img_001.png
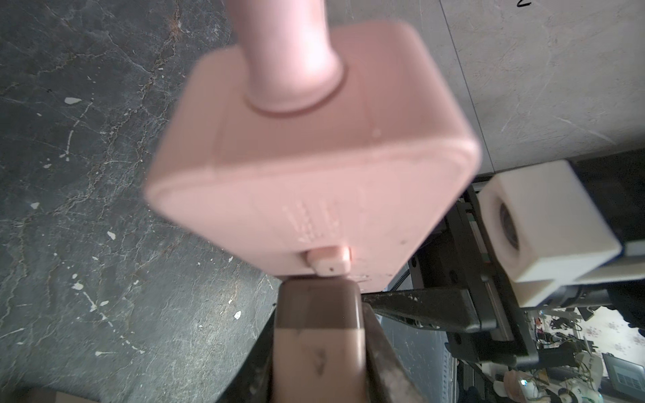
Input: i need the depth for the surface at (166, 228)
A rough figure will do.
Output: 21 centimetres
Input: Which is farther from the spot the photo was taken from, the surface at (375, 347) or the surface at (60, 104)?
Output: the surface at (60, 104)
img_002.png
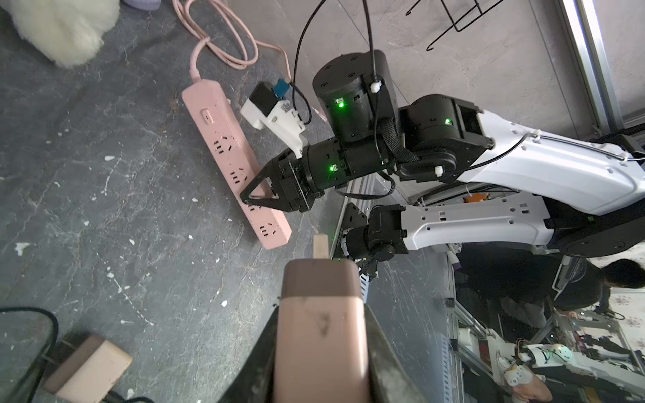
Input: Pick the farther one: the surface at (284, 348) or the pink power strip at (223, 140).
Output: the pink power strip at (223, 140)
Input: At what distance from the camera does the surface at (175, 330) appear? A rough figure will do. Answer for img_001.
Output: 20 centimetres
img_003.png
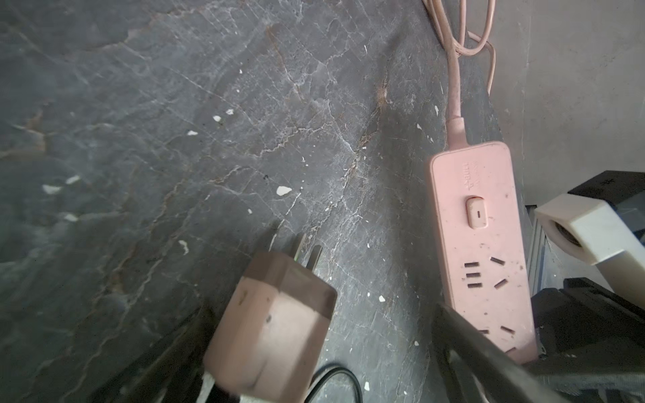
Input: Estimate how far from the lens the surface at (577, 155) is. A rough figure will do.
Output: 38 centimetres
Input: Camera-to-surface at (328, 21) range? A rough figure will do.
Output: 16 centimetres
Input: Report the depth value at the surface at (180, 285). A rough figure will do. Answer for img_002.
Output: 28 centimetres
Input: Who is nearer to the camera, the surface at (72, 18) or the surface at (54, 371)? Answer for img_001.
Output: the surface at (54, 371)
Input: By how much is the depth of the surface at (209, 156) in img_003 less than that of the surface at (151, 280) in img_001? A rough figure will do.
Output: 9 centimetres
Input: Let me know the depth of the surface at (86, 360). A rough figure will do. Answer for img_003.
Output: 7 centimetres
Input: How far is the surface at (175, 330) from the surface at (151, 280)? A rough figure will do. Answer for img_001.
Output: 5 centimetres
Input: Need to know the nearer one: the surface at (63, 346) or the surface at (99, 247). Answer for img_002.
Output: the surface at (63, 346)
